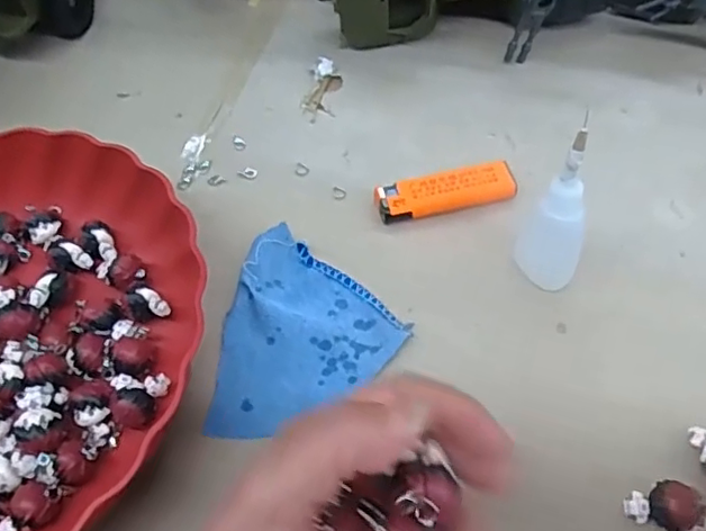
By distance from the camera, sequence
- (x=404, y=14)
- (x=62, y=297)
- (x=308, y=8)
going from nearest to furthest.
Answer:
(x=62, y=297) → (x=404, y=14) → (x=308, y=8)

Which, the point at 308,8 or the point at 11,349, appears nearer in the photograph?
the point at 11,349

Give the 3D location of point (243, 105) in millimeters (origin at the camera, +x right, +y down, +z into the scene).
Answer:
(-73, -107, 439)

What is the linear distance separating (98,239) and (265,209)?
0.094 m

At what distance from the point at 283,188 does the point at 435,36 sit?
0.171m

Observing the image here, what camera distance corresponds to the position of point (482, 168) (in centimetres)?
38.9

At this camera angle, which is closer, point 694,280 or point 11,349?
point 11,349

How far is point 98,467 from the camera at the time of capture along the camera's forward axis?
0.993 feet

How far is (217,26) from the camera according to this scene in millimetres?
492

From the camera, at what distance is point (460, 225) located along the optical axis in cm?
37.7

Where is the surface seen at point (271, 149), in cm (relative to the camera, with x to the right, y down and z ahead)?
(-5.1, -7.3, 41.4)

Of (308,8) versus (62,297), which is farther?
(308,8)

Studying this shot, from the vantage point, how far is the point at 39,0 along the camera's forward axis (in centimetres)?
46.5

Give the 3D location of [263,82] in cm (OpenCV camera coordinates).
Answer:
(-6.1, -12.5, 45.1)

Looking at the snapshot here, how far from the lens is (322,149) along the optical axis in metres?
0.416

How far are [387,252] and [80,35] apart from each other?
30.3 cm

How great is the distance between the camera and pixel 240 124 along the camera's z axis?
0.428 m

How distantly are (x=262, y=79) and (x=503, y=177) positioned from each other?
0.591 feet

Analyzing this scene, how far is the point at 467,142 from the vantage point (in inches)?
16.57

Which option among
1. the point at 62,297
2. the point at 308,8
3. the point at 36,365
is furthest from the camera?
the point at 308,8

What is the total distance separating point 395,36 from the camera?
0.459m

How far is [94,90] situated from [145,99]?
36 millimetres
